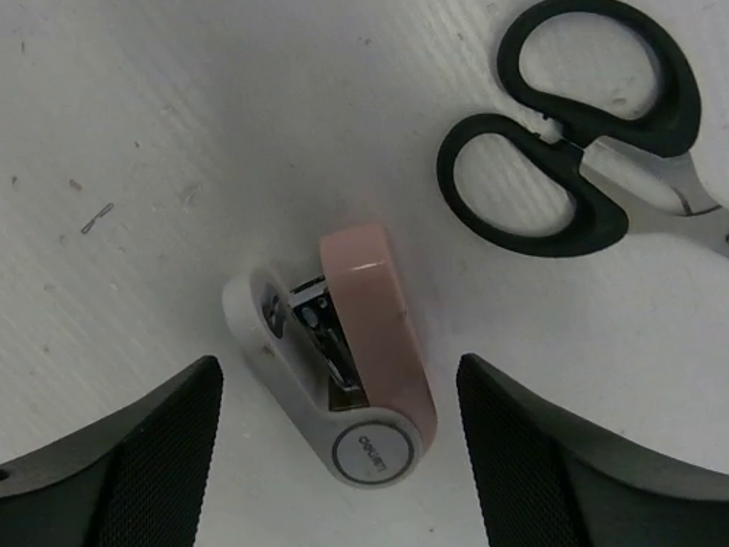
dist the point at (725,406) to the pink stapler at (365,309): 12 centimetres.
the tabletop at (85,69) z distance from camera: 13 centimetres.
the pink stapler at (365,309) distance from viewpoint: 13 centimetres.
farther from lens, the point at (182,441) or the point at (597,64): The point at (597,64).
